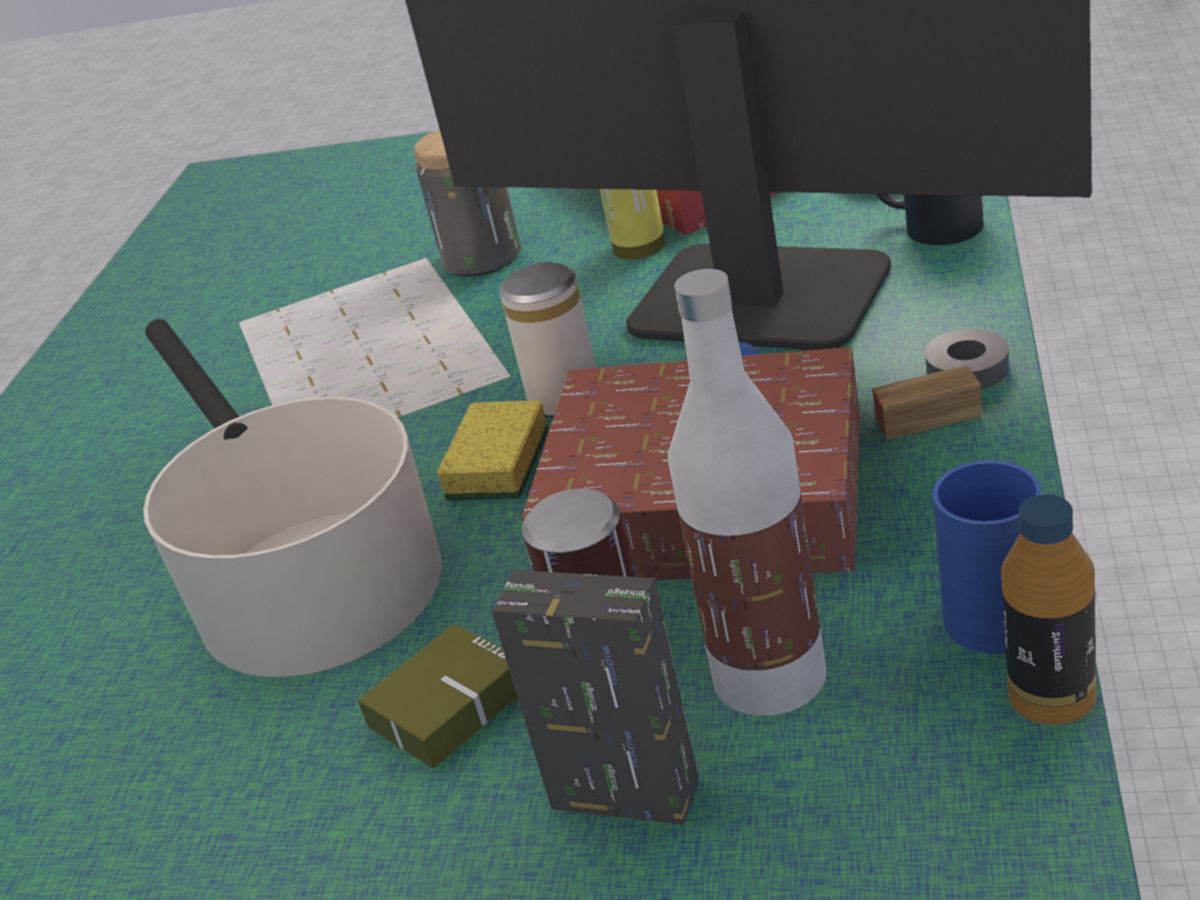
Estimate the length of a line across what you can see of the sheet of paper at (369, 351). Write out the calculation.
Physical size ≈ 20.8 cm
Endpoints: (266, 387), (468, 318)
Apparent size = sqrt((468 - 266)^2 + (387 - 318)^2) = 213 px
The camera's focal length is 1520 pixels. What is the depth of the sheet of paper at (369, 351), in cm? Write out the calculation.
Distance = focal length * physical size / apparent size = 1520 * 20.8 / 213 = 148.4 cm
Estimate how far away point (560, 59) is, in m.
1.368
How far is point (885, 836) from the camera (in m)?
0.889
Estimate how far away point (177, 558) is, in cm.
107.2
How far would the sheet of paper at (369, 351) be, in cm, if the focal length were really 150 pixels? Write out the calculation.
Distance = focal length * physical size / apparent size = 150 * 20.8 / 213 = 14.6 cm
